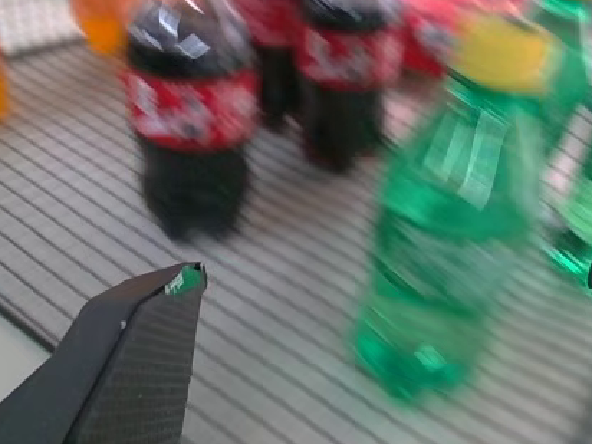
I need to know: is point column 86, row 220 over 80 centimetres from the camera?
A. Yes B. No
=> B
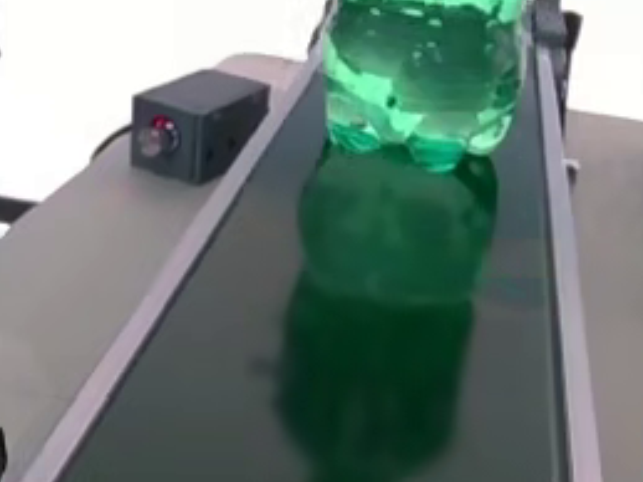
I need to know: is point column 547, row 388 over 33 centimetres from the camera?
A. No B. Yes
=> A
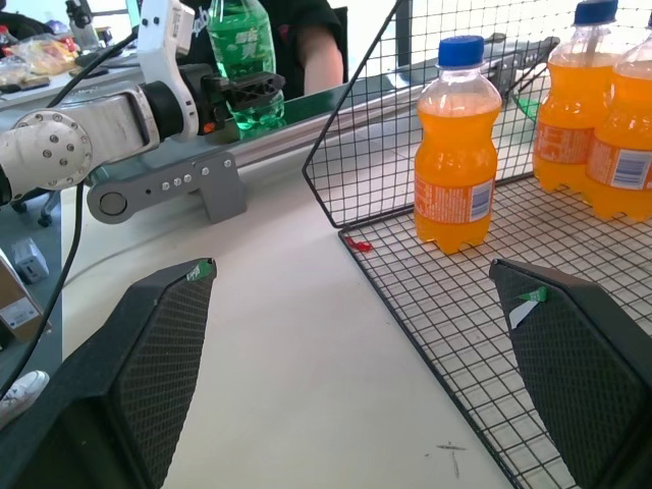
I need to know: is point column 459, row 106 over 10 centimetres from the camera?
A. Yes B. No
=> A
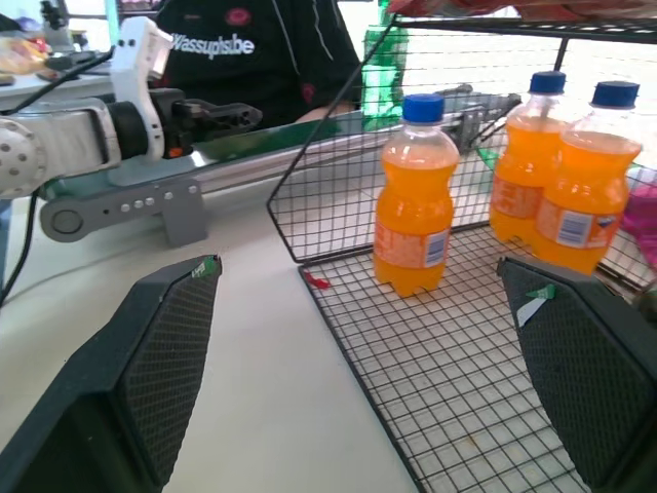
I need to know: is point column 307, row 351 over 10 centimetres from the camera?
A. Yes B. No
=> A
